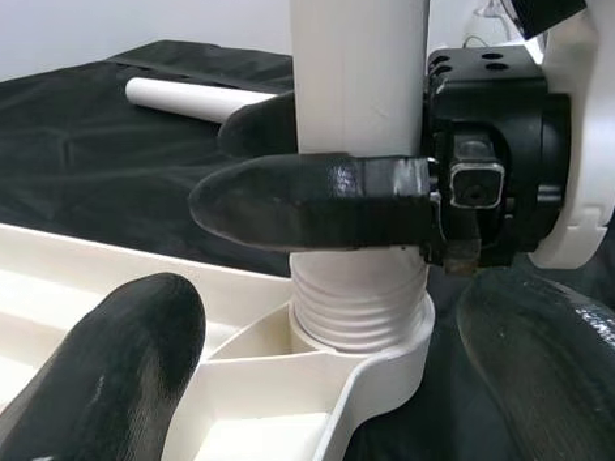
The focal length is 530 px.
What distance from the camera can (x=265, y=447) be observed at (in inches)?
6.65

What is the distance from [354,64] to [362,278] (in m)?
0.06

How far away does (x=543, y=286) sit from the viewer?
8.2 centimetres

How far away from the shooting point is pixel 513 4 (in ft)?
0.40

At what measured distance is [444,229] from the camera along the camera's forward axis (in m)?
0.14

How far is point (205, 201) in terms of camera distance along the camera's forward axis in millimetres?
138

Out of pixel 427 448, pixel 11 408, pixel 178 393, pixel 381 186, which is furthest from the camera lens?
pixel 427 448

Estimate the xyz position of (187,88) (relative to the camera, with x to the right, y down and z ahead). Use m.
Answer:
(-0.092, -0.109, 0.407)

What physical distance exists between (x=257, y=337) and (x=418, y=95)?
9.3 centimetres

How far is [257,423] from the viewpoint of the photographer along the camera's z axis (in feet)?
0.57

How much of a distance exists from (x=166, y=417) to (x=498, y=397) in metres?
0.05

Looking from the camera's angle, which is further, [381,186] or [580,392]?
[381,186]

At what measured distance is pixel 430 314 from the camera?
0.19m

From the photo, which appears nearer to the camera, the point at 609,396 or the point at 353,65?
the point at 609,396

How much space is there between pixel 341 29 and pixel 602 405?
0.328 ft

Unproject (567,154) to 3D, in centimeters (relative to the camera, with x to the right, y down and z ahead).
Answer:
(6.5, -1.9, 13.5)

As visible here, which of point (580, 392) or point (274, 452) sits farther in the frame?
point (274, 452)

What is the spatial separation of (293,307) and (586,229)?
90 millimetres

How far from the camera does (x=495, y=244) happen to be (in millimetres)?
146

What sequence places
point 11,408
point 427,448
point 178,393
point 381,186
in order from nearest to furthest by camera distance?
point 11,408
point 178,393
point 381,186
point 427,448

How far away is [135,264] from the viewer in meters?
0.21

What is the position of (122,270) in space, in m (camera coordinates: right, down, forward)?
(-0.076, 0.016, 0.213)

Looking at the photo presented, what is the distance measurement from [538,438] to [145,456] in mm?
54
